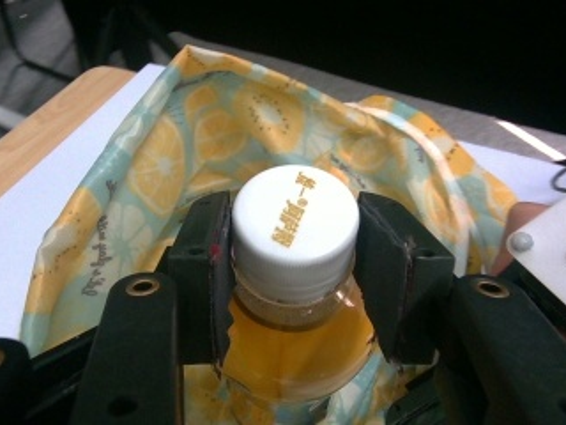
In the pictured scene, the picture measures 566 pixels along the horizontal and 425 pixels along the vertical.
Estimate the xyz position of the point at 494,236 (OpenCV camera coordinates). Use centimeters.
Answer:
(12.0, 1.4, 22.6)

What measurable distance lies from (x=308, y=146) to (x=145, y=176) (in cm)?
10.2

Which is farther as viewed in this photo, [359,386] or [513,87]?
[513,87]

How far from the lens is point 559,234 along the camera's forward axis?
0.127m

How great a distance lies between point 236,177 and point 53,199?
0.167 metres

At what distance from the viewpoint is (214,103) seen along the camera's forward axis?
217mm

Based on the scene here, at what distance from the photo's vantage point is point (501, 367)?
5.3 cm

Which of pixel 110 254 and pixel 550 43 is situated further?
pixel 550 43

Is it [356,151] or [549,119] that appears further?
[549,119]

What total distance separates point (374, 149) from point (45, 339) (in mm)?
200

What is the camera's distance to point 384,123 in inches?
9.30

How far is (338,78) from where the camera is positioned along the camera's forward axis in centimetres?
144.9

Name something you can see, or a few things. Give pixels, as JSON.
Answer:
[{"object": "bottle", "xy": [294, 333]}]

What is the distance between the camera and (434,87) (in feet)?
3.752

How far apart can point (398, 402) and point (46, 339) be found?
0.534 ft

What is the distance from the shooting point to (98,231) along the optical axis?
0.147 metres

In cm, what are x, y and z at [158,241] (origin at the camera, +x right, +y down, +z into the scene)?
(-6.0, 1.4, 18.0)

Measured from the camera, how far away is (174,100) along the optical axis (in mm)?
182
